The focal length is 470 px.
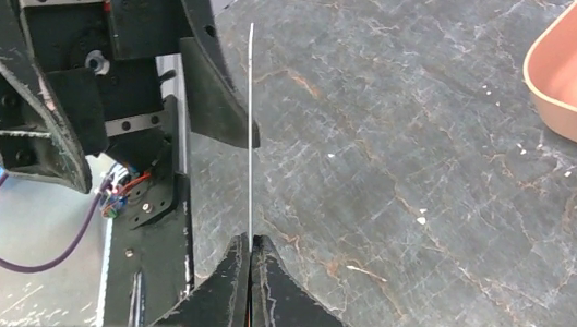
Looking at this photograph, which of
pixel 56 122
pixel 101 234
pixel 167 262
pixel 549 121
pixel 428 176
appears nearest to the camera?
pixel 56 122

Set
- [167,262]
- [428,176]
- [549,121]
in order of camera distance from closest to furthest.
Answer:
[549,121] → [428,176] → [167,262]

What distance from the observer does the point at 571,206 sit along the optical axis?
0.286 meters

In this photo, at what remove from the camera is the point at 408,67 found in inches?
16.68

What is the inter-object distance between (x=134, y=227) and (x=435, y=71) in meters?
0.345

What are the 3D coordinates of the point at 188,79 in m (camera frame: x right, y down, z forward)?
(-0.062, -0.052, 0.290)

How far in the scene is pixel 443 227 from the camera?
1.058ft

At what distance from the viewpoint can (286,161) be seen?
1.463 feet

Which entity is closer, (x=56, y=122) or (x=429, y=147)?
(x=56, y=122)

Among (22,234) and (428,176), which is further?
(22,234)

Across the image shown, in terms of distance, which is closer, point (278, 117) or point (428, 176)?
point (428, 176)

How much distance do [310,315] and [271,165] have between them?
0.375 m

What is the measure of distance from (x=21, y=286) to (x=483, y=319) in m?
0.576

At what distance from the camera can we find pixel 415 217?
0.338m

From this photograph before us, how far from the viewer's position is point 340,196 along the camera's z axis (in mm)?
386

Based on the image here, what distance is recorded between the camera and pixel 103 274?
50.6cm

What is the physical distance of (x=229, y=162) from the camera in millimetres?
492

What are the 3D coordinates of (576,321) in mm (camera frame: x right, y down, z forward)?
(151, 83, 252)

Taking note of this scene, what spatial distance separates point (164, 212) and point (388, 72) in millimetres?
267

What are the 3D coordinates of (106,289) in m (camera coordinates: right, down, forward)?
(-0.196, 0.136, 0.487)

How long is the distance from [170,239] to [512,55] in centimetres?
34.7

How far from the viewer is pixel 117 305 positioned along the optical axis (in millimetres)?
463

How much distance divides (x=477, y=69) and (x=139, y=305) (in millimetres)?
366
